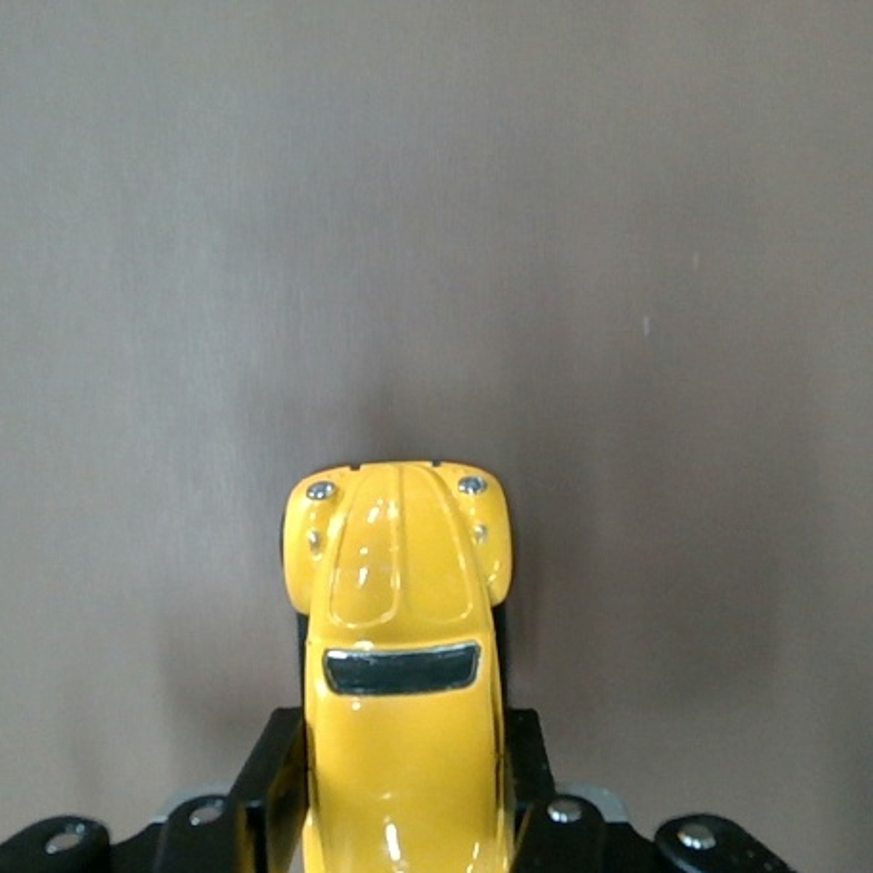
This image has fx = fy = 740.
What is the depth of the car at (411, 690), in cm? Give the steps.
Real span ~ 3.8 cm
Edges: (305, 690), (502, 690)
Span in the image = 502 - 305 = 197 px
Depth = focal length * real span / span in the image = 740 * 3.8 / 197 = 14.3 cm
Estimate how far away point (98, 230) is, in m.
0.159
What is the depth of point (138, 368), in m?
0.161
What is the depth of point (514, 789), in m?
0.127
